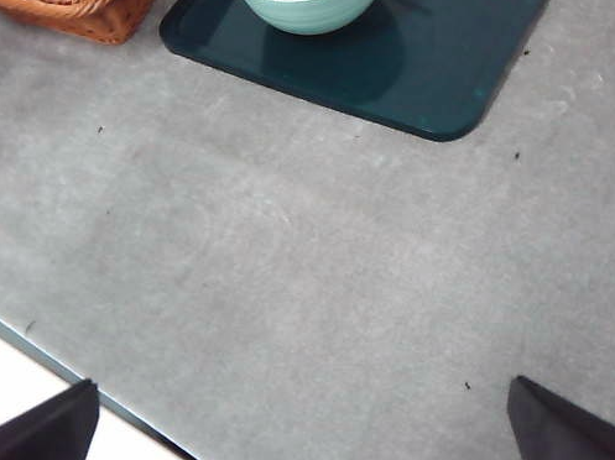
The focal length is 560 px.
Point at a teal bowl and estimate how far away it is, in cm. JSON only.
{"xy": [322, 12], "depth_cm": 37.9}
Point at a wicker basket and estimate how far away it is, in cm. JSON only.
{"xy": [99, 4], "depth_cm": 40.1}
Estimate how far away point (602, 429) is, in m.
0.095
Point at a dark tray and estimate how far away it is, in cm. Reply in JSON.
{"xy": [418, 64], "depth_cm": 39.2}
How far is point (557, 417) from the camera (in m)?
0.101
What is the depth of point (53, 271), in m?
0.377
